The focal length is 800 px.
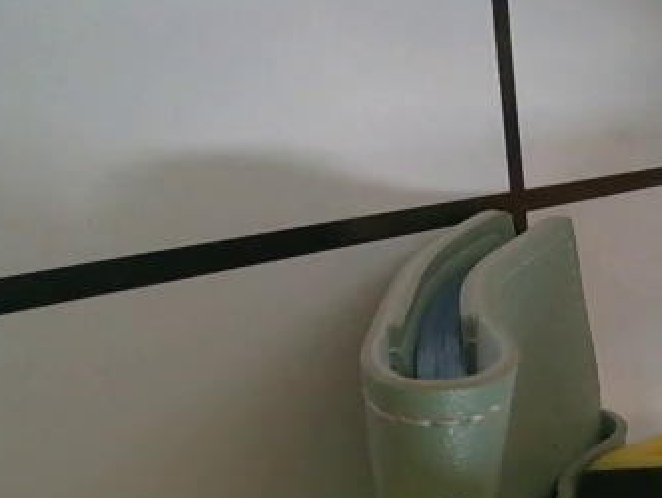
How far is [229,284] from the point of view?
10.6cm

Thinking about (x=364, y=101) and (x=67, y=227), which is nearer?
(x=67, y=227)

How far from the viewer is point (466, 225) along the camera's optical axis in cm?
12.9

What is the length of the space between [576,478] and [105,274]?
82mm

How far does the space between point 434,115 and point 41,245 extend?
0.064 m

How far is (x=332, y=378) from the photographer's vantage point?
0.116m

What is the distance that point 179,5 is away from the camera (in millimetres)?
102

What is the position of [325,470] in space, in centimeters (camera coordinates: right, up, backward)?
(-0.1, -3.3, -11.5)

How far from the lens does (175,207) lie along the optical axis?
10.2cm

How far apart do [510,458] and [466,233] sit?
36 millimetres

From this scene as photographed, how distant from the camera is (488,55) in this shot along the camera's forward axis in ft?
0.441

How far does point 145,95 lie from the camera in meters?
0.099

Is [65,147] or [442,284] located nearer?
[65,147]

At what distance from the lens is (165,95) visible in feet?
0.331

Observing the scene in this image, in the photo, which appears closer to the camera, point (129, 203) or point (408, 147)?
point (129, 203)

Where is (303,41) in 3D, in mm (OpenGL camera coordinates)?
(-3, 29, -113)

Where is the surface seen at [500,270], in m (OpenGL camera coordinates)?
(0.025, -0.003, -0.113)

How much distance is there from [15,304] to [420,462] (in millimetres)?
48

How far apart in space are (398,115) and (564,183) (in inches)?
1.67

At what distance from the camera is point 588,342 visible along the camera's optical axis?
0.133 metres

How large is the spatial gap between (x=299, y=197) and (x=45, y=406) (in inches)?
1.67
